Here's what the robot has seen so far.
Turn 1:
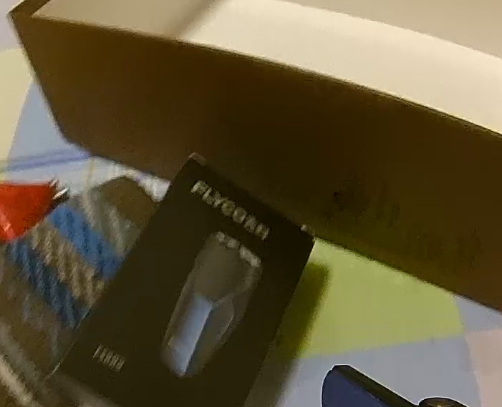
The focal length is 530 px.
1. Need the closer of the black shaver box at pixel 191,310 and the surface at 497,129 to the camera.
The black shaver box at pixel 191,310
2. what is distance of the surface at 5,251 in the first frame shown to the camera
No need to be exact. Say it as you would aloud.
Two hundred fifty-two millimetres
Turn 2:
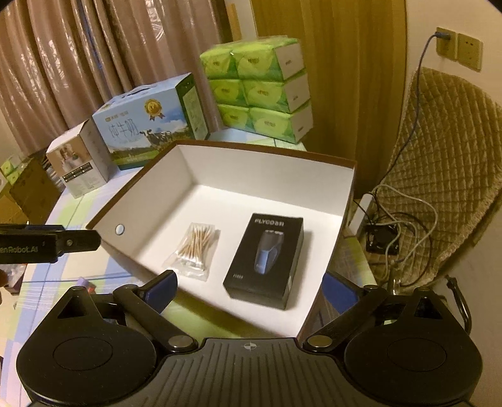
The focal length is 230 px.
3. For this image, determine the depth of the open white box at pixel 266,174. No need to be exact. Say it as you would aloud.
Three hundred ninety-five millimetres
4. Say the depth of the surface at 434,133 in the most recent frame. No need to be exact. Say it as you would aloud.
Five hundred five millimetres
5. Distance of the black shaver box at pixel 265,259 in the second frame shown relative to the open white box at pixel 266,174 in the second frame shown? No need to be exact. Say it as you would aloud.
One hundred fifty-three millimetres
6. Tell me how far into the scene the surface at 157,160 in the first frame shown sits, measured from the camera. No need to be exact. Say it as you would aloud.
Three hundred forty-eight millimetres
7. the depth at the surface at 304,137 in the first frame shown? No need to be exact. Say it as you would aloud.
Two hundred sixty-seven millimetres
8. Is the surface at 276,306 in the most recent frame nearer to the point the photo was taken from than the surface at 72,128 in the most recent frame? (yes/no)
Yes
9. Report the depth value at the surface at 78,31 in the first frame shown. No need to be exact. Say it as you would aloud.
Two hundred eighty-one millimetres
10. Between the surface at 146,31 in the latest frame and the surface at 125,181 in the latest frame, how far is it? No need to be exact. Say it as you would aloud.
One thousand forty-nine millimetres
